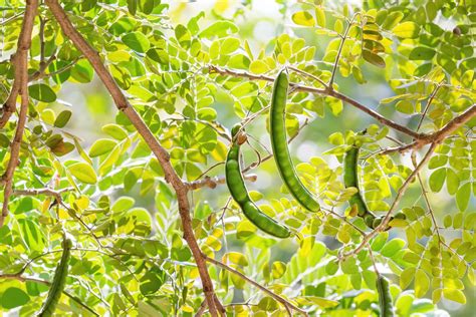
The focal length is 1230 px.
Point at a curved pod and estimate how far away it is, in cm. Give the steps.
Pixel: (283, 147)
Edge pixels: (278, 73), (303, 207)
Span in pixels = sqrt((303 - 278)^2 + (207 - 73)^2) = 136 px
Real span ≈ 10.6 cm
Distance from the camera = focal length * real span / span in pixels = 1230 * 10.6 / 136 = 95.9 cm
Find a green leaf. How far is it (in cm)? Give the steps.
Pixel: (219, 29)
Edge pixels: (200, 33), (236, 26)
Span in pixels = sqrt((236 - 200)^2 + (33 - 26)^2) = 37 px
Real span ≈ 3.4 cm
Distance from the camera = focal length * real span / span in pixels = 1230 * 3.4 / 37 = 113.0 cm
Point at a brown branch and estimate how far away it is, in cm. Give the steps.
Pixel: (324, 93)
Edge pixels: (210, 65), (423, 135)
Span in pixels = sqrt((423 - 210)^2 + (135 - 65)^2) = 224 px
Real span ≈ 19.8 cm
Distance from the camera = focal length * real span / span in pixels = 1230 * 19.8 / 224 = 108.7 cm
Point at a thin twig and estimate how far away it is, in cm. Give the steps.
Pixel: (339, 53)
Edge pixels: (328, 87), (353, 15)
Span in pixels = sqrt((353 - 328)^2 + (87 - 15)^2) = 76 px
Real span ≈ 6.5 cm
Distance from the camera = focal length * real span / span in pixels = 1230 * 6.5 / 76 = 105.2 cm
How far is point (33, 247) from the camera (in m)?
1.133
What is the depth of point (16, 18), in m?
1.039
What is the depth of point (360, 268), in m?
1.157
